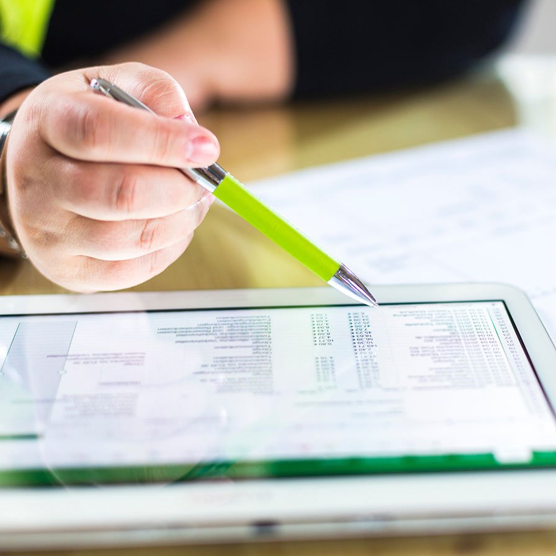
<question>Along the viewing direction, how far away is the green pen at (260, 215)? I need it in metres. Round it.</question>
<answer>0.37 metres</answer>
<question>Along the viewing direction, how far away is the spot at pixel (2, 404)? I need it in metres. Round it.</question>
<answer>0.32 metres</answer>
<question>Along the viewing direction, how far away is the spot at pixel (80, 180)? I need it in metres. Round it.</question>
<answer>0.34 metres</answer>
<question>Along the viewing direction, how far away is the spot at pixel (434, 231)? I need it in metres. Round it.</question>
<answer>0.47 metres</answer>
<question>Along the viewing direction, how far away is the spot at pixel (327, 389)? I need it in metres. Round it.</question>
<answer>0.33 metres</answer>
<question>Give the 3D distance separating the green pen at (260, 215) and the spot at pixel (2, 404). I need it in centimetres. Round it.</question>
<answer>11 centimetres</answer>
